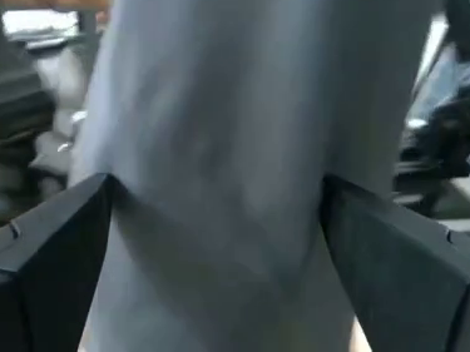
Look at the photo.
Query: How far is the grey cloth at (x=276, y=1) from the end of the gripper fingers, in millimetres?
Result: around 53 mm
